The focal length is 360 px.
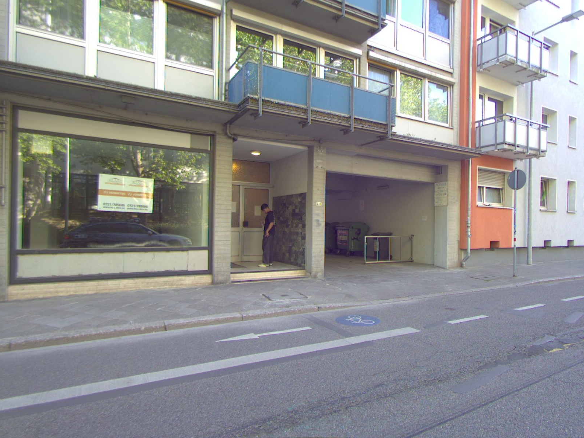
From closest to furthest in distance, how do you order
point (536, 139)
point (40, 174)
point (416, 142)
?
point (416, 142)
point (40, 174)
point (536, 139)

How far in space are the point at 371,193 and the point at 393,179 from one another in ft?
4.54

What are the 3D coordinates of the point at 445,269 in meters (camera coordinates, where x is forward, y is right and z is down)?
(11.00, 4.80, 1.53)

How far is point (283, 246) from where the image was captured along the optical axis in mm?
10726

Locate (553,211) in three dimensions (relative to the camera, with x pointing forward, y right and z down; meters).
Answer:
(14.71, 11.14, -0.33)

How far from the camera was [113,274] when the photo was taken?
7.39 metres

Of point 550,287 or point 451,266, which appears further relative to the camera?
point 451,266

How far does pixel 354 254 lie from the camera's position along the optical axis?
48.3 feet

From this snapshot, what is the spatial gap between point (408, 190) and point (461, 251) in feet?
9.51

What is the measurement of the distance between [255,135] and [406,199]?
24.1ft

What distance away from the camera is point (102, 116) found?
24.2 ft

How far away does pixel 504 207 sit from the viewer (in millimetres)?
13127

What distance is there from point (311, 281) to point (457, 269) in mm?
5373

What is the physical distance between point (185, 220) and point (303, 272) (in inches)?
142

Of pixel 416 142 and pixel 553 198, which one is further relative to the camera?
pixel 553 198

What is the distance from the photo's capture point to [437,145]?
10282 millimetres

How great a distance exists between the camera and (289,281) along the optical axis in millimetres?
8571

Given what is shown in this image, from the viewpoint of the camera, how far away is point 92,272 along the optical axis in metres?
7.27

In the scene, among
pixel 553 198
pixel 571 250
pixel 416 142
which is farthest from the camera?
pixel 571 250

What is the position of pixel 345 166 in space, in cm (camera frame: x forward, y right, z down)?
(1058, 159, -150)

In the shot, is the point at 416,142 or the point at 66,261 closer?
the point at 66,261

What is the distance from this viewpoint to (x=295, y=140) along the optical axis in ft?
30.3

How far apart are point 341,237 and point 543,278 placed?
7.54 m
